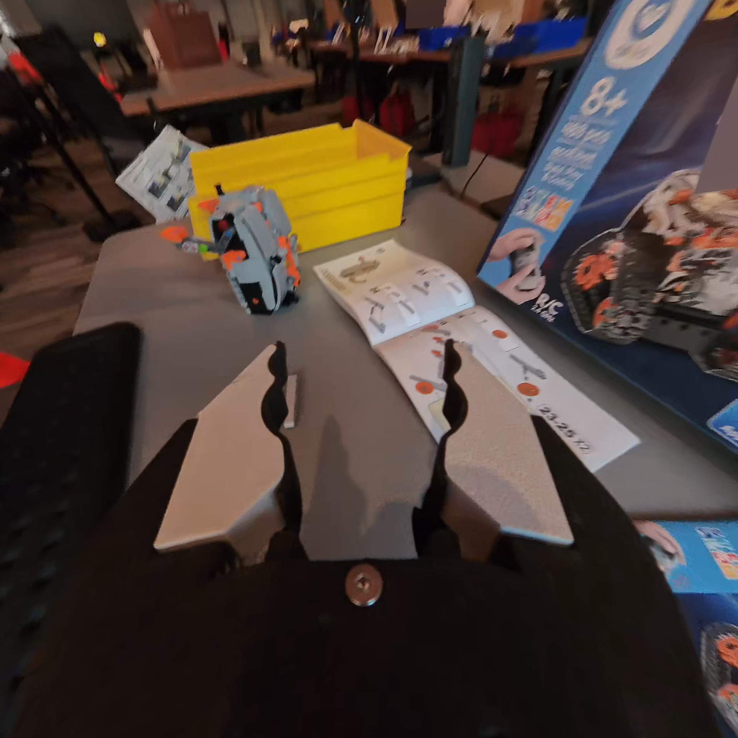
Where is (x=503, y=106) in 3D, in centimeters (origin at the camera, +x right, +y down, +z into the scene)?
(127.3, -247.8, 292.5)

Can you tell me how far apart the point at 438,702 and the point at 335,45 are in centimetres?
477.9

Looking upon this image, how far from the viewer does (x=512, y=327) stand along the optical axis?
0.314 m

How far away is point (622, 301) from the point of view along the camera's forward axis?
22.9cm

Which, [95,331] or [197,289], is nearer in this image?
[95,331]

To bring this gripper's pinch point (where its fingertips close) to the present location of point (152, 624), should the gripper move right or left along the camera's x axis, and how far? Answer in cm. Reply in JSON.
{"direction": "left", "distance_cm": 3.3}

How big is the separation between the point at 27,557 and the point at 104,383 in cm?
14.4

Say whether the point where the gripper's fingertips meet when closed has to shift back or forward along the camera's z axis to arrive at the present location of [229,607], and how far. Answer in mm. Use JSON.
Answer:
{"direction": "back", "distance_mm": 106}

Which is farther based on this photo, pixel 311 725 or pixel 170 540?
pixel 170 540

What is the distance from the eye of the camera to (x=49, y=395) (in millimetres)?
278

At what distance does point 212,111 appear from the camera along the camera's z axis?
4.134ft

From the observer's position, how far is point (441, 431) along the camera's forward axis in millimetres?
241

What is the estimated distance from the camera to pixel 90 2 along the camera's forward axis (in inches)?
162.75

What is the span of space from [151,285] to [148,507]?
1.537ft

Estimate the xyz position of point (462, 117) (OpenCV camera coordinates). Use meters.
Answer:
(0.171, -0.461, 0.567)

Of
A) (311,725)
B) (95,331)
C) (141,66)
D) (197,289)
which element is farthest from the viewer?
(141,66)

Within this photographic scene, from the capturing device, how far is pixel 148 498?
0.068 metres

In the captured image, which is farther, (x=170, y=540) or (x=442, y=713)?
(x=170, y=540)

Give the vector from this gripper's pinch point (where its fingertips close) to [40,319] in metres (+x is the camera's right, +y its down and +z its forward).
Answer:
(-1.770, -0.253, 1.517)

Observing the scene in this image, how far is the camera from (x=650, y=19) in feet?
0.668

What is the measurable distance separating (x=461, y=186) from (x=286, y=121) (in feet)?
16.169

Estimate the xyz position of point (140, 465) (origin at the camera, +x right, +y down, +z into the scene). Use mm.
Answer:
(-182, 77, 246)

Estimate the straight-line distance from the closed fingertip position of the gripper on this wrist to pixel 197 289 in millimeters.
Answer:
358

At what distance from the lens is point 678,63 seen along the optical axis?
0.195 metres

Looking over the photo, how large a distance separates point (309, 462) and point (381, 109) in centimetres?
417.8

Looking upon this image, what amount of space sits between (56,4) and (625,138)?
7295mm

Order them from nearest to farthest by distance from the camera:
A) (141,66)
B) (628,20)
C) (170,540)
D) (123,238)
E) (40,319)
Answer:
(170,540) → (628,20) → (123,238) → (40,319) → (141,66)
